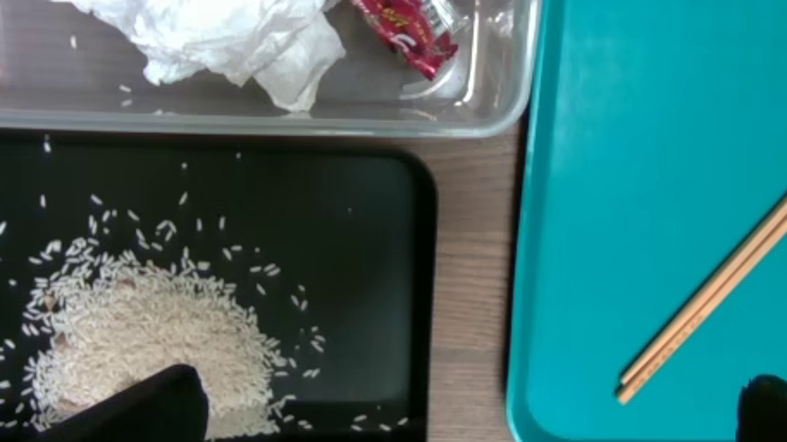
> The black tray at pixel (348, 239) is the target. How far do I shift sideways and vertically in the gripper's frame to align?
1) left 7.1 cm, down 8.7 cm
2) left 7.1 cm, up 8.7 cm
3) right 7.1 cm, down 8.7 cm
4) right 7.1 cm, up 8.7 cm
1
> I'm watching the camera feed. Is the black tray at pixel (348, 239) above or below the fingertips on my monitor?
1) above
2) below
1
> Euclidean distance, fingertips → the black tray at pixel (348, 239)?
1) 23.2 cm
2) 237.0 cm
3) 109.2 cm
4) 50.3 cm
1
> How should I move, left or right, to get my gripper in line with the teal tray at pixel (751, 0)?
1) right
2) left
1
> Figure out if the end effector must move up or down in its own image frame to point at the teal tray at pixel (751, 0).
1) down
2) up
2
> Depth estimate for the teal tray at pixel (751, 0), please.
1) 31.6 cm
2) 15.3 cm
1
